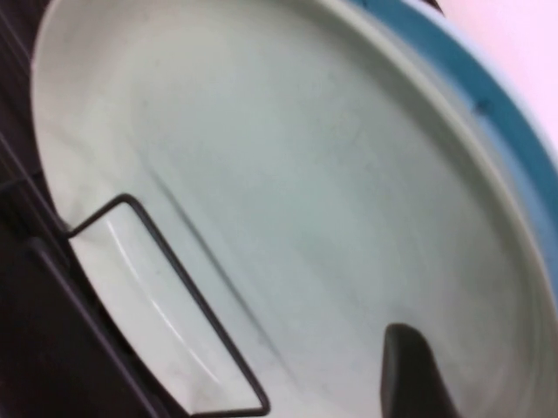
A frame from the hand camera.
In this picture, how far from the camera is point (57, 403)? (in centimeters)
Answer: 23.9 cm.
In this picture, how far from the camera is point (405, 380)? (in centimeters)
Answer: 8.8 cm.
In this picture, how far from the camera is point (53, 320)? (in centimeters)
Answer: 24.6 cm.
